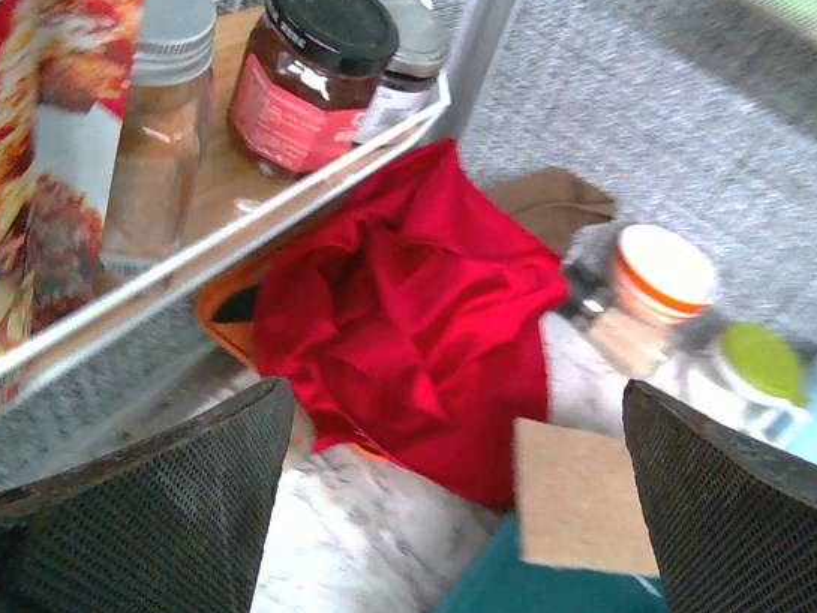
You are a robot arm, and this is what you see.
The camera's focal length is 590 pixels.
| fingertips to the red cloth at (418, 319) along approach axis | 20.9 cm |
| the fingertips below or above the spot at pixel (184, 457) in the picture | above |
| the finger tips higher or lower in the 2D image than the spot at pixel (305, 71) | lower |
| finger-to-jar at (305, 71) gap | 16.0 cm |
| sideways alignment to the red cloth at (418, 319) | 2.6 cm left |
